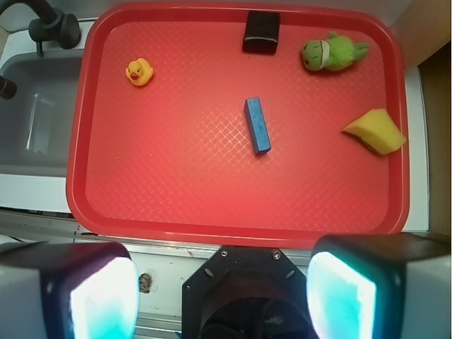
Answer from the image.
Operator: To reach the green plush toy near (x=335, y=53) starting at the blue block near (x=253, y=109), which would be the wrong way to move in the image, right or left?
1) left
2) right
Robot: 1
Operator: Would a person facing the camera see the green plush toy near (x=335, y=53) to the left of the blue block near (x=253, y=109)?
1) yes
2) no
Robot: 1
